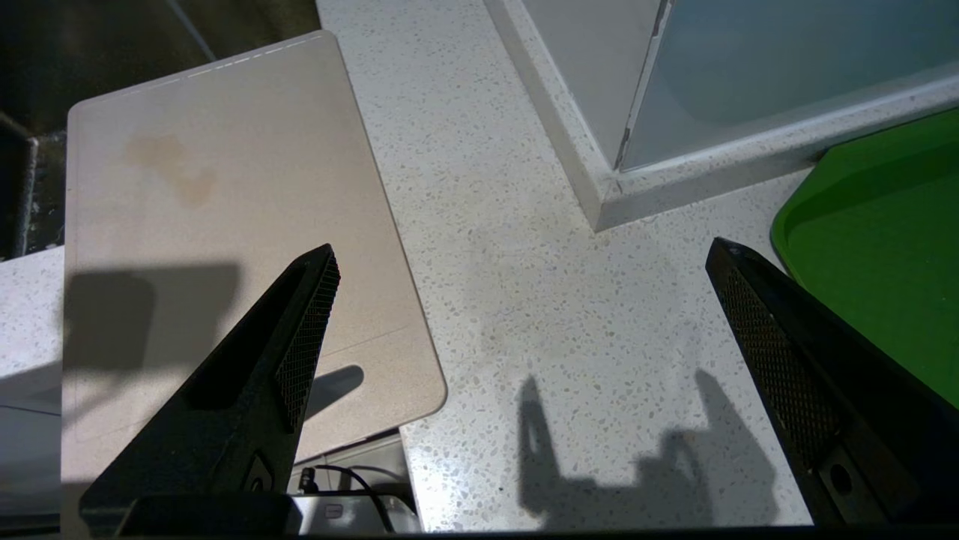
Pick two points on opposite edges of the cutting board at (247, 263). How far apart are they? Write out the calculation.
Real span ≈ 25.3 cm
Opposite edges: (63, 318), (393, 220)
Span in pixels = sqrt((393 - 63)^2 + (318 - 220)^2) = 344 px
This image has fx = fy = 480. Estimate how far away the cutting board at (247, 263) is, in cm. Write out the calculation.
Distance from the camera = focal length * real span / span in pixels = 480 * 25.3 / 344 = 35.3 cm
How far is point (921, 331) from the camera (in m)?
0.308
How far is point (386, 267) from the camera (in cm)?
35.5
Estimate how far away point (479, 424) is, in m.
0.304
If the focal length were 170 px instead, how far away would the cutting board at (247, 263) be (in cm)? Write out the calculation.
Distance from the camera = focal length * real span / span in pixels = 170 * 25.3 / 344 = 12.5 cm
